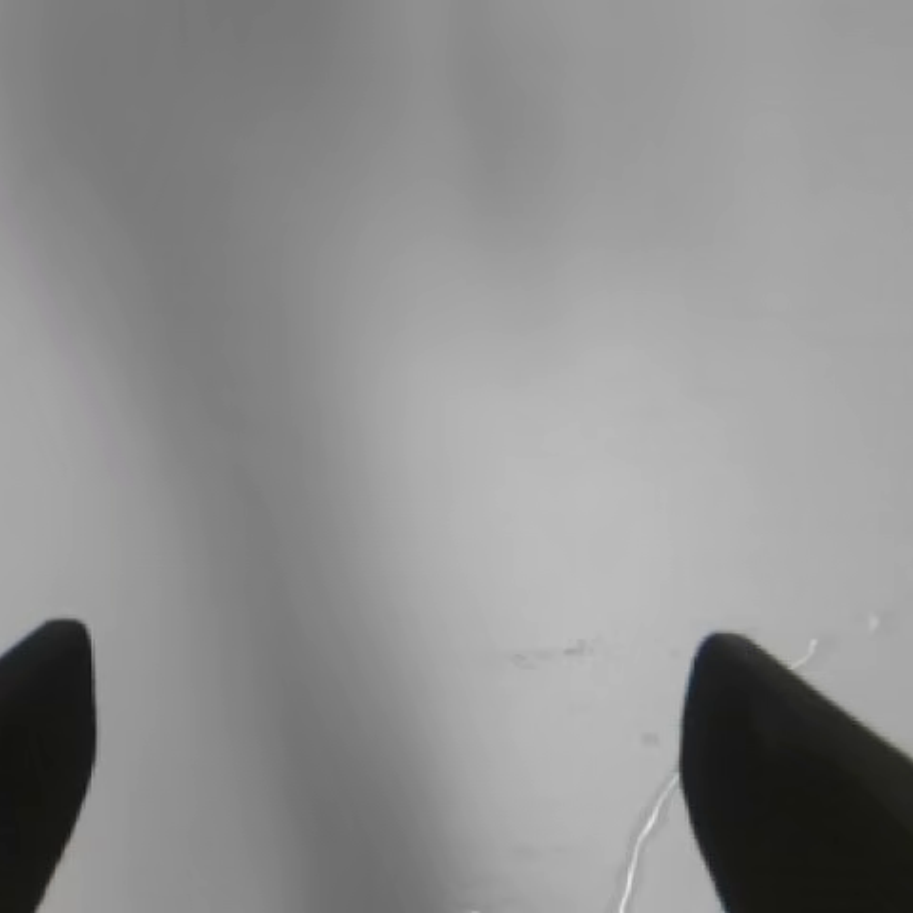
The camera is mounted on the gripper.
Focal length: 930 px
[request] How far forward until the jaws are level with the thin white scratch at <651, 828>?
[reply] That'd be 9.9 centimeters.
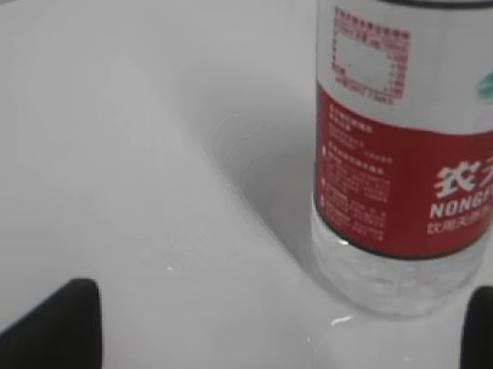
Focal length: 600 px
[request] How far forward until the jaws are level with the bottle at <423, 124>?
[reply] That'd be 4.1 centimeters.
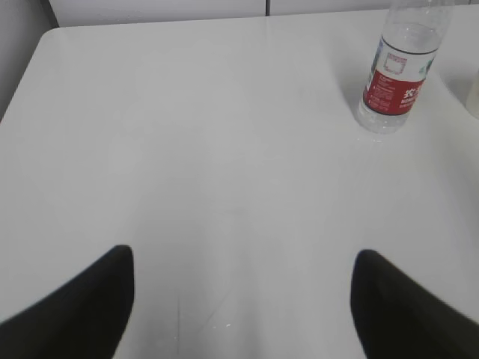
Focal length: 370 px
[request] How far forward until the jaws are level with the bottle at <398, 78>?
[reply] That'd be 30.1 centimeters.
